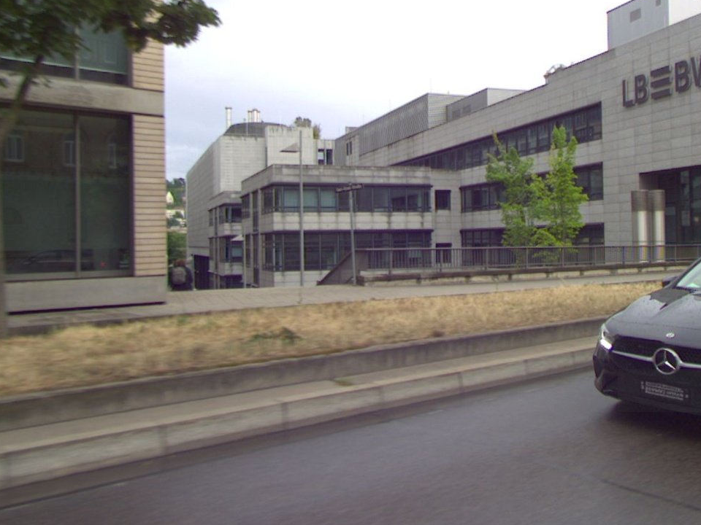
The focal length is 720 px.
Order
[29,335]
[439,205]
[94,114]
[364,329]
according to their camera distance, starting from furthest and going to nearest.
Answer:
[439,205]
[94,114]
[29,335]
[364,329]

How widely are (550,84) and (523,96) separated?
3819mm

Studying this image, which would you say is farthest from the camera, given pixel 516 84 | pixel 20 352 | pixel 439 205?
pixel 439 205

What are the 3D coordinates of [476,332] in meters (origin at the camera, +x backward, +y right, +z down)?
(-7.56, 1.33, 0.70)

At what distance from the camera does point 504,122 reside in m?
55.4

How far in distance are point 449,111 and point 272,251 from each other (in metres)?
24.1

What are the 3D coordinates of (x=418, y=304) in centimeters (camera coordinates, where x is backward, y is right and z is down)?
(-1150, 110, 64)

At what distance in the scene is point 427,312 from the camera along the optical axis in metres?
10.0

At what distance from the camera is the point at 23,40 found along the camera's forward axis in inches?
323

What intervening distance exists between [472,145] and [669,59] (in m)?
23.9

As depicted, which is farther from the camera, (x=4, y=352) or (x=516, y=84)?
(x=516, y=84)

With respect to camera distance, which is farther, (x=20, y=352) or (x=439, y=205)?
(x=439, y=205)

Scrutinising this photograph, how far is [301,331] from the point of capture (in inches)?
304

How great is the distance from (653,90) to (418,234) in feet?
81.4

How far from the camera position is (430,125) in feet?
229

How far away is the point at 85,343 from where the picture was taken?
767 cm

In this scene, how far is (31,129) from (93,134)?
8.65 ft

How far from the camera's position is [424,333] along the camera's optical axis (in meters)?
7.57

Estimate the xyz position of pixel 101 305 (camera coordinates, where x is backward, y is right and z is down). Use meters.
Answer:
(-14.79, -4.93, 0.82)

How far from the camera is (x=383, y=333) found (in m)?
7.55

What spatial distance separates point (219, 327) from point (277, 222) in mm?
48418

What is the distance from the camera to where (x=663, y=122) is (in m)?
38.7

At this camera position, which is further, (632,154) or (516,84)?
(516,84)
